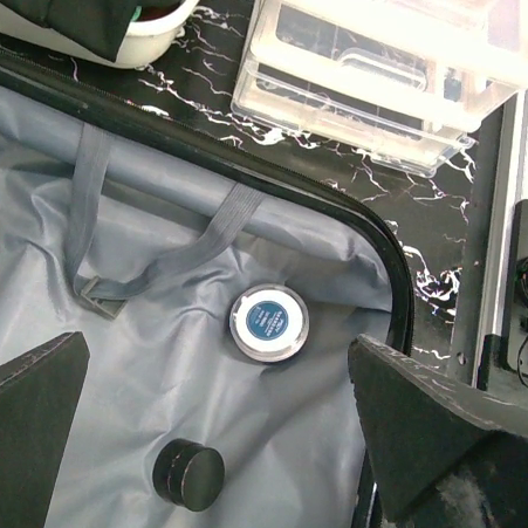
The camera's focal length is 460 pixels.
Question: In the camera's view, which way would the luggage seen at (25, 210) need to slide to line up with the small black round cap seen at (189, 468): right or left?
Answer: Right.

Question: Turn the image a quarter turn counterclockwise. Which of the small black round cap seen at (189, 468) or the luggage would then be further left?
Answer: The luggage.

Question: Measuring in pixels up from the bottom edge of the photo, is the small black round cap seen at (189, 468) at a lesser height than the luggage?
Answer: Yes.

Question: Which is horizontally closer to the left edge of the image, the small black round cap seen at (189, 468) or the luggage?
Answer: The luggage.

